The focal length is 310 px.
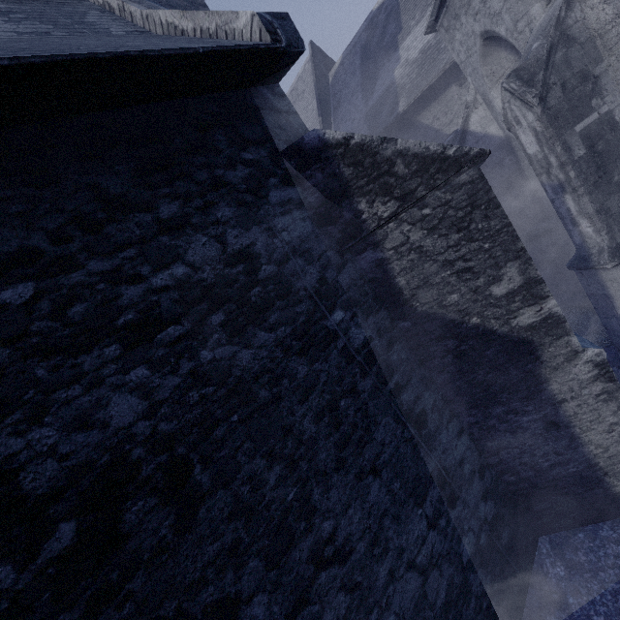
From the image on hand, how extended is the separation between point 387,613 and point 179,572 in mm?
1980

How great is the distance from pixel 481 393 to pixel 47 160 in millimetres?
4856

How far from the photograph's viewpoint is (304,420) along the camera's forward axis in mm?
2828

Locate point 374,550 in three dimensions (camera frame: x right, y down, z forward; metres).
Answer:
(0.60, 2.23, 2.88)

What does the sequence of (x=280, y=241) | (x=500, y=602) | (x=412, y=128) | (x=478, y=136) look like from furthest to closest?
(x=412, y=128), (x=478, y=136), (x=500, y=602), (x=280, y=241)

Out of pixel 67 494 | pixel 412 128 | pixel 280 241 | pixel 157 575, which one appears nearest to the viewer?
pixel 67 494

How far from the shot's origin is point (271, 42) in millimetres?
3068

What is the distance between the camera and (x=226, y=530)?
7.44 ft

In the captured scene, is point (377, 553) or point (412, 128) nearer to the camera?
point (377, 553)

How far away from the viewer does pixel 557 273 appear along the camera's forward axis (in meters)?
7.66

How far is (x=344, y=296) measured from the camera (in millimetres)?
3477

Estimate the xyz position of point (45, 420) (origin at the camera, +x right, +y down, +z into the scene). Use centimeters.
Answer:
(-162, 68, 189)

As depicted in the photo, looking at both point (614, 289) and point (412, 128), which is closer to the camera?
point (614, 289)

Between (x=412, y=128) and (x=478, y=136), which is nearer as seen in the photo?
(x=478, y=136)

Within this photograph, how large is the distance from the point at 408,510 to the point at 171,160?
4107 mm

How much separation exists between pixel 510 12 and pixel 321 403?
22.0 feet

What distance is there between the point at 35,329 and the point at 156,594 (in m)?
1.85

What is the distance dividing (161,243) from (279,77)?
2609 mm

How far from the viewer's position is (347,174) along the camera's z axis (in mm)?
3381

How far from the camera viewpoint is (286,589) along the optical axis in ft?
7.82

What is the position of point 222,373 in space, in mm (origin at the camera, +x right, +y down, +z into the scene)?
(-718, 519, 2537)

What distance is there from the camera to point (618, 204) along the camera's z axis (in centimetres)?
458

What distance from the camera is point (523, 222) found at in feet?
24.8
